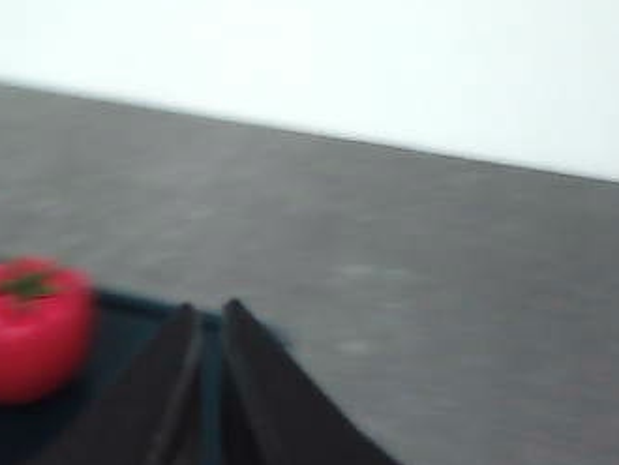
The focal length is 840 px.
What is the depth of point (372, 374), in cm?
49.7
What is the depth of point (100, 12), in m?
0.780
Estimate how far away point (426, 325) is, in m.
0.535
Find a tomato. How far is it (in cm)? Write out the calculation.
Pixel: (14, 317)
Edge pixels: (15, 259), (15, 402)
Span in pixels = 402 - 259 = 143 px
Physical span: about 7.6 cm
Depth = focal length * physical span / span in pixels = 840 * 7.6 / 143 = 44.6 cm
